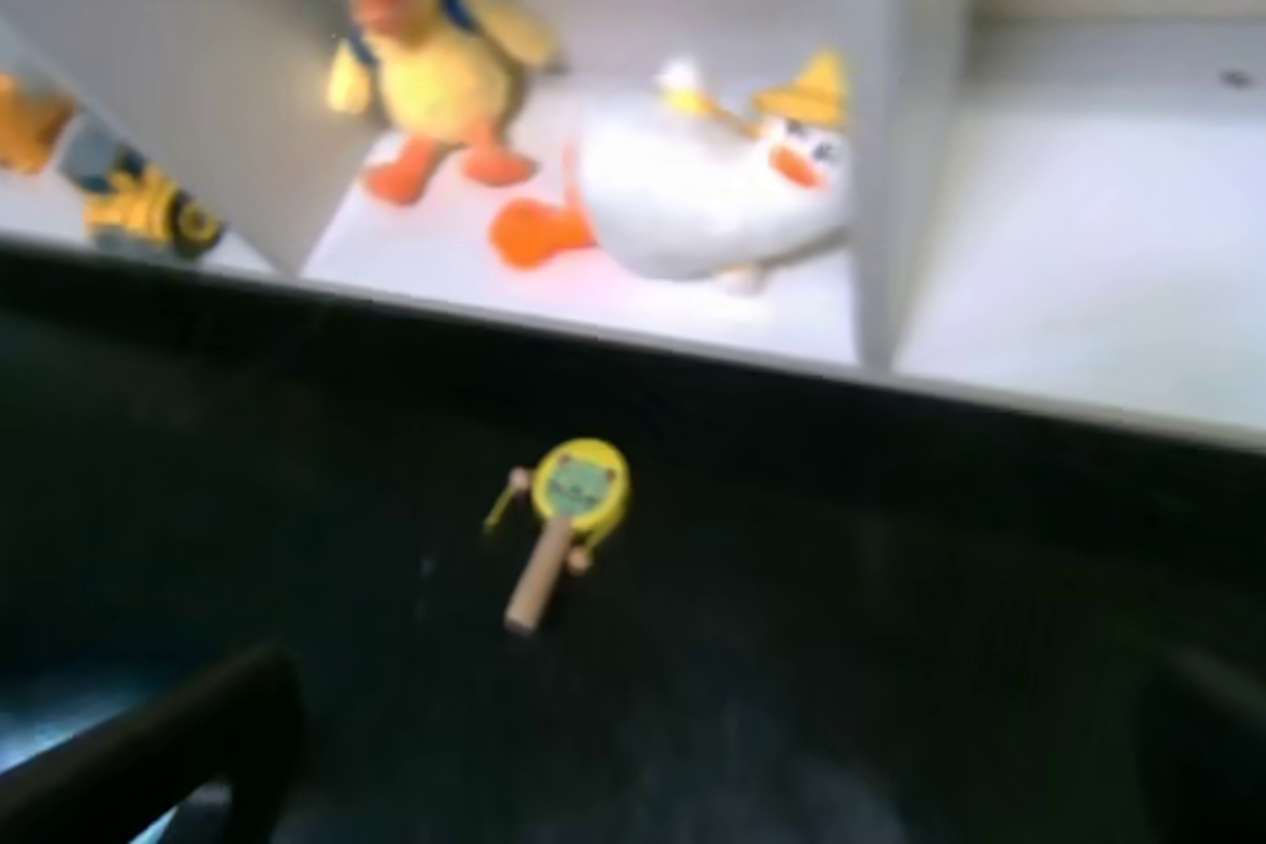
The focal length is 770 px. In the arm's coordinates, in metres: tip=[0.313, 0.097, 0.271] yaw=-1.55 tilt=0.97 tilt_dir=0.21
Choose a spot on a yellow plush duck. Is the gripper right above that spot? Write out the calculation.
Yellow plush duck: at (430, 45)
Where the gripper would land: (823, 761)
Gap right in the picture ≈ -0.159 m
Gap up in the picture ≈ 0.308 m
Picture right, in the arm's axes = (cos(yaw), sin(yaw)) = (cos(-1.55), sin(-1.55)) = (0.021, -1.000)
Picture up, in the arm's axes = (-sin(yaw), cos(yaw)) = (1.000, 0.021)
Move = gap right × picture right + gap up × picture up = -0.159 × (0.021, -1.000) + 0.308 × (1.000, 0.021) = (0.305, 0.165) m
Target = tip + move = (0.313, 0.097) + (0.305, 0.165) = (0.618, 0.262) m
Distance to move = √(0.305² + 0.165²) = 0.347 m
Lined up (within 0.02 m)? 0.347 ≥ 0.02, so no
